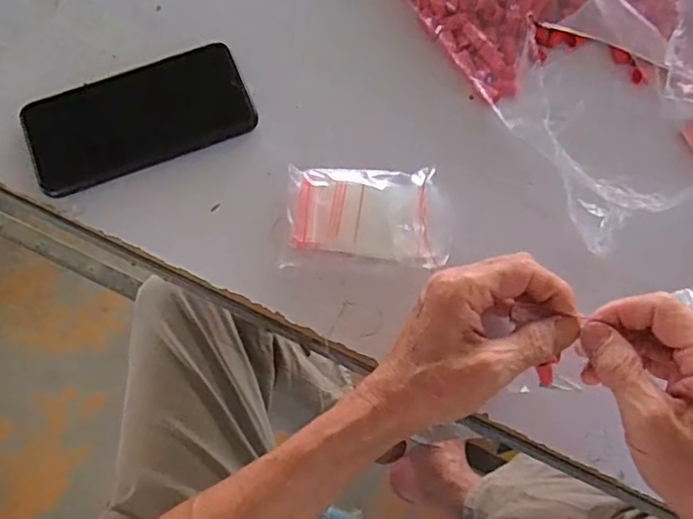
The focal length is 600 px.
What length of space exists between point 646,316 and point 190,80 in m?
0.346

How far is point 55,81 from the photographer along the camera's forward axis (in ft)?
1.563

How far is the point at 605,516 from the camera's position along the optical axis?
2.099 feet

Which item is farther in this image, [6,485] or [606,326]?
[6,485]

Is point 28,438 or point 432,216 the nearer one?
point 432,216

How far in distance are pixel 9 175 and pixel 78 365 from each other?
816 millimetres

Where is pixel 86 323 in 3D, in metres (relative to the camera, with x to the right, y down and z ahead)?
(-0.501, 0.126, 1.175)

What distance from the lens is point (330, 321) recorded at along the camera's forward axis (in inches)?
16.03

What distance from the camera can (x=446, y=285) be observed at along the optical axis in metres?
0.330

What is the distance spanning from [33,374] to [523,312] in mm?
1105

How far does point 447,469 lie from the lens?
83.9 centimetres

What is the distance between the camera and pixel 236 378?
1.925 feet

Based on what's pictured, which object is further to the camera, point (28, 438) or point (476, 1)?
point (28, 438)

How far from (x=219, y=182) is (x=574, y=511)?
0.547 metres

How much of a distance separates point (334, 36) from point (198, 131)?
0.131 m

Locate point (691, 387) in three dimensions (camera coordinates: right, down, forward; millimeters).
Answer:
(173, 64, 293)

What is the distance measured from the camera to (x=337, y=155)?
44.8 cm

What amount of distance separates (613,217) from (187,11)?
14.23 inches

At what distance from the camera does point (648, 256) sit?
0.413 m

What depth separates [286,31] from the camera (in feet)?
1.591

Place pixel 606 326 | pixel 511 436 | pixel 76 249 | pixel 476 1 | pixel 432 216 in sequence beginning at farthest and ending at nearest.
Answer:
pixel 76 249 → pixel 476 1 → pixel 432 216 → pixel 511 436 → pixel 606 326

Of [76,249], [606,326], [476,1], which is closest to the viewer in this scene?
[606,326]

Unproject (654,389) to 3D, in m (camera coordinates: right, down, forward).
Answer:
(0.158, 0.067, 0.300)
